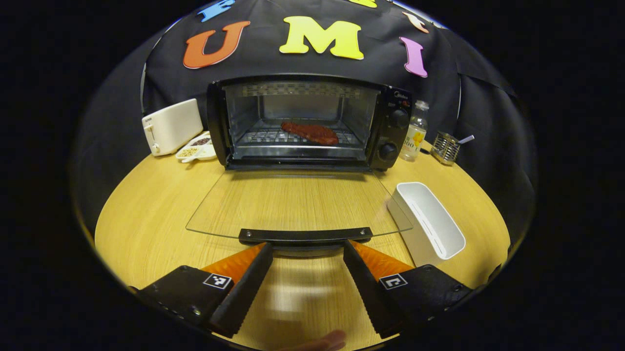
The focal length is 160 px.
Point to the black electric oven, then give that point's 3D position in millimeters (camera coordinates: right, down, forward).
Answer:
[390, 126], at (130, -96, 218)

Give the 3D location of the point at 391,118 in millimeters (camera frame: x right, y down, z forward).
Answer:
(128, -108, 207)

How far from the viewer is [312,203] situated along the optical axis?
22.1cm

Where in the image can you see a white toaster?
(171, 125)

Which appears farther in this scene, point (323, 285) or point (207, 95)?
point (207, 95)

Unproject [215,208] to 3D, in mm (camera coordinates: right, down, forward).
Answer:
(-142, 50, 198)

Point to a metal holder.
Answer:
(447, 146)

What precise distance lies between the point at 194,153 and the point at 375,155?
40.8 cm

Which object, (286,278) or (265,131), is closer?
(286,278)

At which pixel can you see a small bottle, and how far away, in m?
[414,131], 0.302 m

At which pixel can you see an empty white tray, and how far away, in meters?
(429, 222), 0.183 meters

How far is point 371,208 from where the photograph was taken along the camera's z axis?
21.7cm

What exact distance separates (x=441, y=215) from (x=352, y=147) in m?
0.201

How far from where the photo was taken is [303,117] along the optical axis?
42.2 centimetres

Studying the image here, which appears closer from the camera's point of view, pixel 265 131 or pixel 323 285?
pixel 323 285

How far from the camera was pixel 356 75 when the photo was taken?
0.456 meters

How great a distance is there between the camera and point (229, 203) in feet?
0.686

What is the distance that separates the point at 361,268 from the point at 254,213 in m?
0.157

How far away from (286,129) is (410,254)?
33.4 centimetres

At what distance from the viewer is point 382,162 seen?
0.266 metres

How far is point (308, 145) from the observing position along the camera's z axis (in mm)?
273

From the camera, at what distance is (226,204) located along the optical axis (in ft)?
0.679
